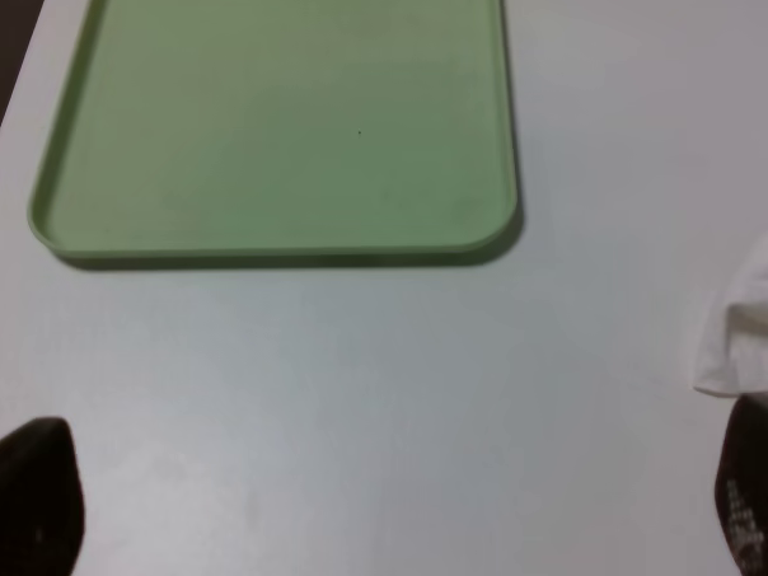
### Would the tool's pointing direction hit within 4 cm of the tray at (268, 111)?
No

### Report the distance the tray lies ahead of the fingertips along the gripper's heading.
31.9 cm

